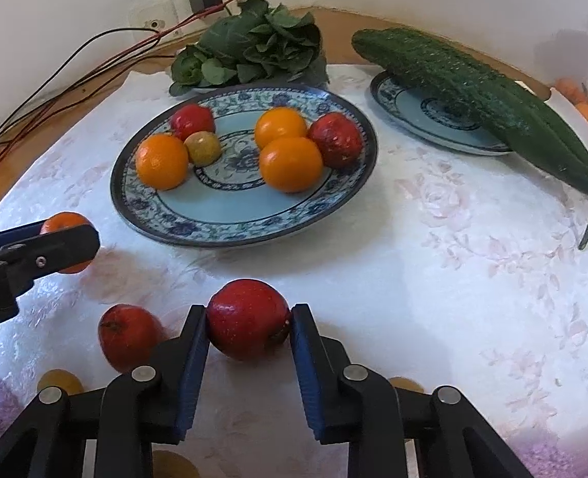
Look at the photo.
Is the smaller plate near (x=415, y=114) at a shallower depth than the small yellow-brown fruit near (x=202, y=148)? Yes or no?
No
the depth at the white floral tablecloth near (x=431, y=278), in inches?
5.7
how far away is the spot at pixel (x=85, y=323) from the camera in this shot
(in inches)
5.4
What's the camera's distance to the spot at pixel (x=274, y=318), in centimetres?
10.8
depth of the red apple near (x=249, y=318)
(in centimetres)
10.5
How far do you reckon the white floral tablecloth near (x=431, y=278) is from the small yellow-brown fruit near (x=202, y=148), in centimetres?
15.2
